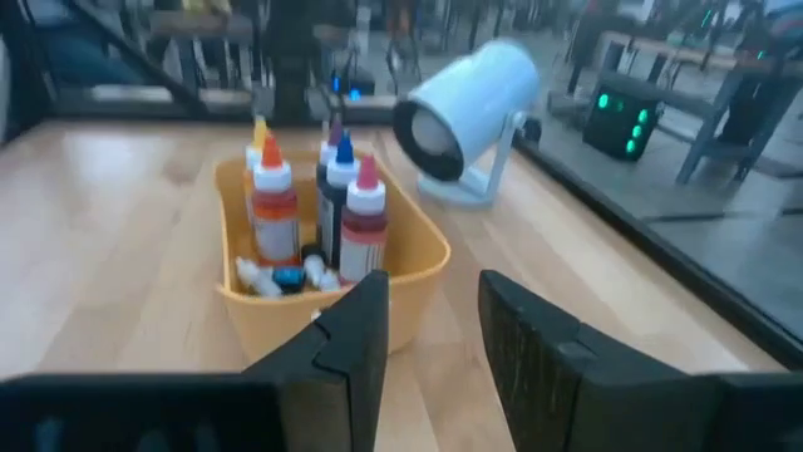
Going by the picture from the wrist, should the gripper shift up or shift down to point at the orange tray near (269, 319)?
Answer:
down
